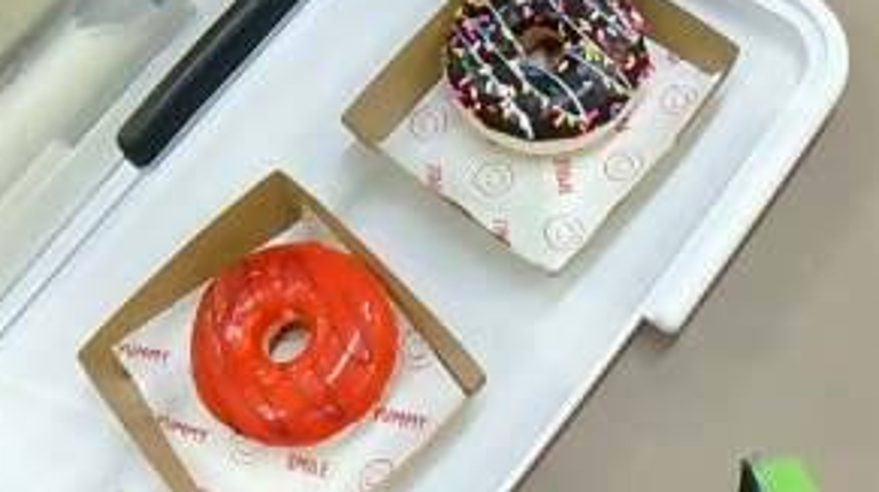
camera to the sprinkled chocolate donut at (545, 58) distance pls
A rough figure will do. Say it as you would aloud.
Fifty centimetres
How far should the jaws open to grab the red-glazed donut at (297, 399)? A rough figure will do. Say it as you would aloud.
Nine centimetres
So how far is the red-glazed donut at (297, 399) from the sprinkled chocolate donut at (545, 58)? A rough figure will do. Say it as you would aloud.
Nineteen centimetres
